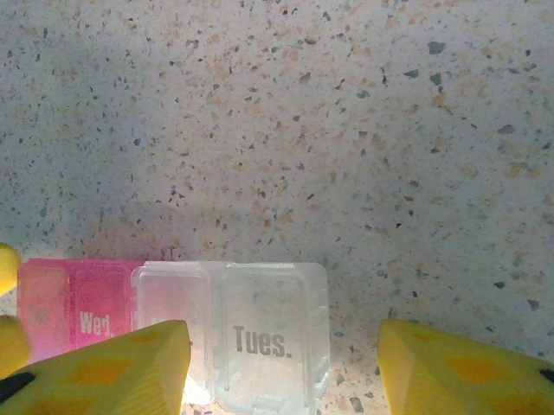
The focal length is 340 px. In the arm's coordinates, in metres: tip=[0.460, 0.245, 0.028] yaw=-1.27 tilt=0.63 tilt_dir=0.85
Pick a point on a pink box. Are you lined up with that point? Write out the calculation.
Pink box: pixel (75, 303)
Where the gripper would land if it went straight down: (283, 336)
Offset right in the image ≈ -0.072 m
Offset up in the image ≈ 0.005 m
Image right, in the arm's axes = (cos(yaw), sin(yaw)) = (cos(-1.27), sin(-1.27)) = (0.296, -0.955)
Image up, in the arm's axes = (-sin(yaw), cos(yaw)) = (0.955, 0.296)
Move = offset right × image right + offset up × image up = -0.072 × (0.296, -0.955) + 0.005 × (0.955, 0.296) = (-0.017, 0.070) m
Goal = tip + move = (0.460, 0.245) + (-0.017, 0.070) = (0.443, 0.315) m
Length of the move = √((-0.017)² + 0.070²) = 0.072 m
Lined up (within 0.02 m)? 0.072 ≥ 0.02, so no
